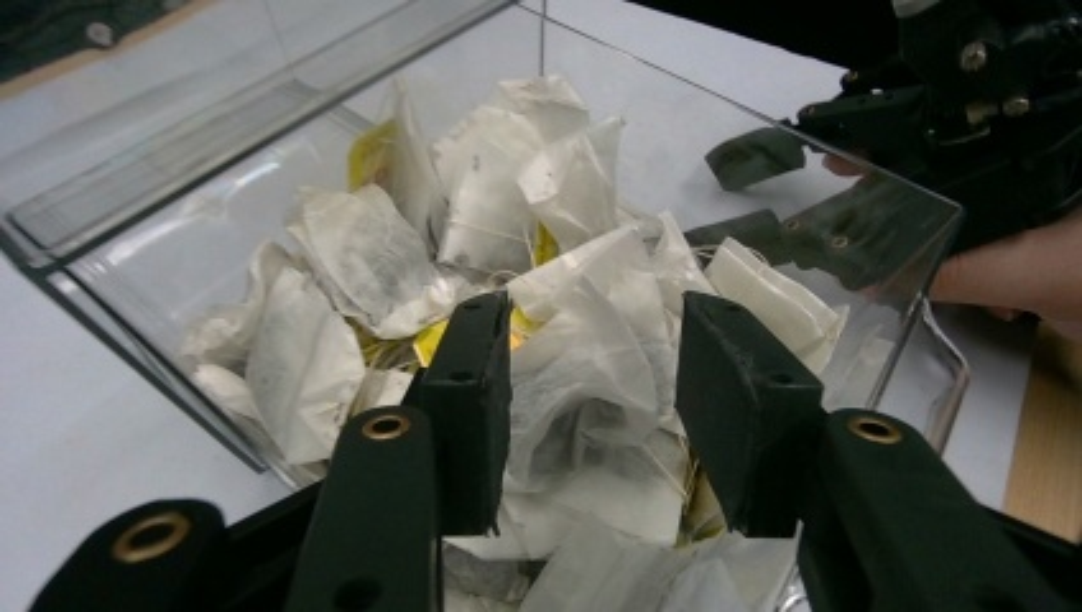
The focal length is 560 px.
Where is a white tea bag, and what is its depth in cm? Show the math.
Pixel: (389, 289)
Opposite edges: (327, 290), (409, 225)
Size in pixels = √((409 - 327)² + (290 - 225)²) = 105 px
Actual size ≈ 3.1 cm
Depth = focal length · actual size / size in pixels = 560 · 3.1 / 105 = 16.5 cm
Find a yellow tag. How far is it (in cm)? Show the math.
Pixel: (371, 159)
Opposite edges: (348, 155), (391, 155)
Size in pixels = 391 - 348 = 43 px
Actual size ≈ 1.3 cm
Depth = focal length · actual size / size in pixels = 560 · 1.3 / 43 = 16.9 cm
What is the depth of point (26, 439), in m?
0.198
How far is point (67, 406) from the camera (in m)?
0.206
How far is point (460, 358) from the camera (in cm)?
8.3
